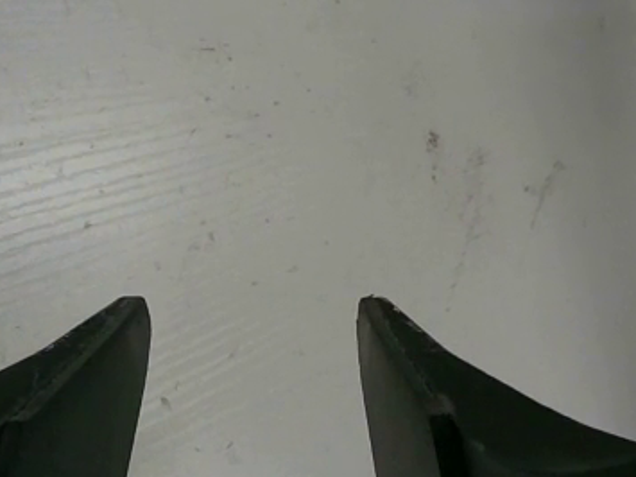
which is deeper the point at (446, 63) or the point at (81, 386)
point at (446, 63)
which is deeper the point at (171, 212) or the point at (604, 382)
point at (604, 382)
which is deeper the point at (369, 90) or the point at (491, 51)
point at (491, 51)
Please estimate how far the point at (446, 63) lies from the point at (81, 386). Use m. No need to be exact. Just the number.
0.28
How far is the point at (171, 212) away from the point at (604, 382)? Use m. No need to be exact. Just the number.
0.25
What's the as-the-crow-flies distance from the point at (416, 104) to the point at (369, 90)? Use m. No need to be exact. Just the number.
0.03
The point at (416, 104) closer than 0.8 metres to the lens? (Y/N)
Y
